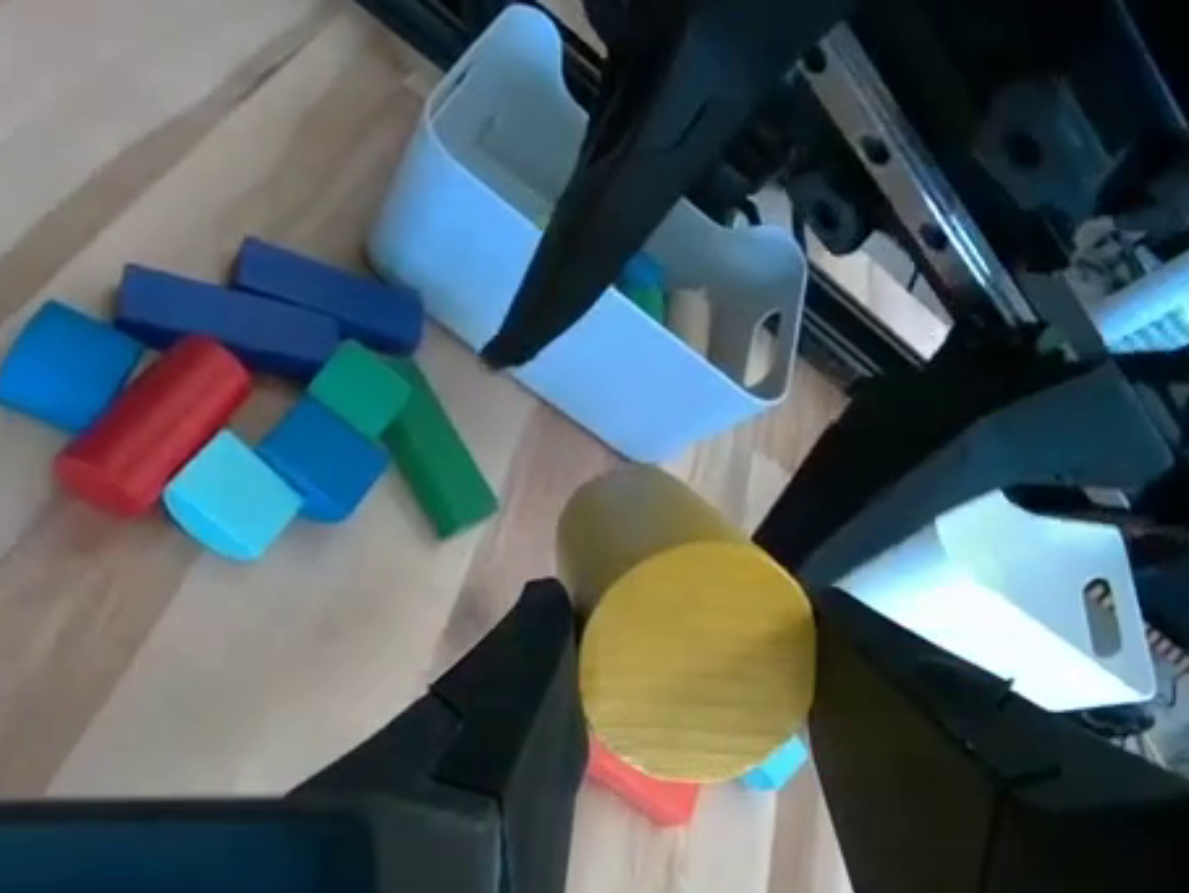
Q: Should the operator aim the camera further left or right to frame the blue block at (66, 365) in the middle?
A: left
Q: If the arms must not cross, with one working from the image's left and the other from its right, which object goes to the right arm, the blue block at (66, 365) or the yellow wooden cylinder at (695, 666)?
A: the yellow wooden cylinder
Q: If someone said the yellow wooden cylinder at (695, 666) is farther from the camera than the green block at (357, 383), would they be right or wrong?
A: wrong
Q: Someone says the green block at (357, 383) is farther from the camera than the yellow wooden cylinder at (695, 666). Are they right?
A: yes
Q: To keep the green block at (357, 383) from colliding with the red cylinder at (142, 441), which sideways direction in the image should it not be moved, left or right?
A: left
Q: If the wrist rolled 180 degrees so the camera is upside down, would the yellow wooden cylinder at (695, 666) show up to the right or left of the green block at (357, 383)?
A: left
